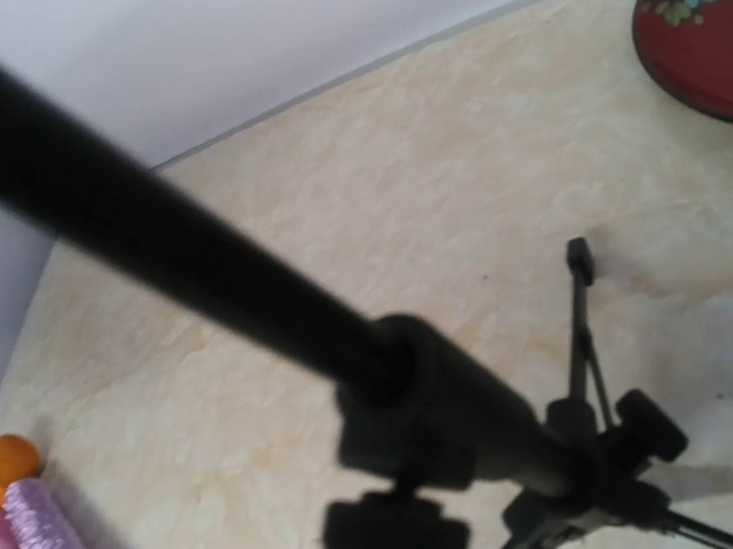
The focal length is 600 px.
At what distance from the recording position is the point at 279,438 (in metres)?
0.309

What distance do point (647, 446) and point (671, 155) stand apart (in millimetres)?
155

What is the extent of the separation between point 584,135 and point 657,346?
11.6 centimetres

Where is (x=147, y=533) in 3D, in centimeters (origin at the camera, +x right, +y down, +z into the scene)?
(-13.3, 15.8, 33.5)

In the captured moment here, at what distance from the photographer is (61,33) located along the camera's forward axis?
1.515 feet

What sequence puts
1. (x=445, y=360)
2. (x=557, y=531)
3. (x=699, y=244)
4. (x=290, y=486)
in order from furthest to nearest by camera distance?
(x=290, y=486)
(x=699, y=244)
(x=557, y=531)
(x=445, y=360)

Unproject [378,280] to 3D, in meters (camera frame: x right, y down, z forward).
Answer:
(0.006, 0.003, 0.319)

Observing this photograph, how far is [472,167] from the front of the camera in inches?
12.45

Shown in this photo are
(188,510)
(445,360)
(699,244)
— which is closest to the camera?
(445,360)

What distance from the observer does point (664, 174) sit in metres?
0.245

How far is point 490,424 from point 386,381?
0.024m

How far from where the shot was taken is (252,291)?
2.44 inches

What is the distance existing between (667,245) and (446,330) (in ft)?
0.347

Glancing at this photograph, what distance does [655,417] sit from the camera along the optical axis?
0.476ft

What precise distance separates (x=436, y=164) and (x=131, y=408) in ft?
0.885

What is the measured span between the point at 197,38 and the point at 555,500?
0.443 m

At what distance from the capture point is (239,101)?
0.517 metres

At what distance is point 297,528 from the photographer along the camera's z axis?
275 millimetres

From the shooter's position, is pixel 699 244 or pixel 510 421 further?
pixel 699 244

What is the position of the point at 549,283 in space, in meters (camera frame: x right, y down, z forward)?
(0.080, 0.004, 0.257)

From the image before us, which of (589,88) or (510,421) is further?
(589,88)

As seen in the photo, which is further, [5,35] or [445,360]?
[5,35]

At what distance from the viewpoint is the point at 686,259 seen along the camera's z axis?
223 millimetres
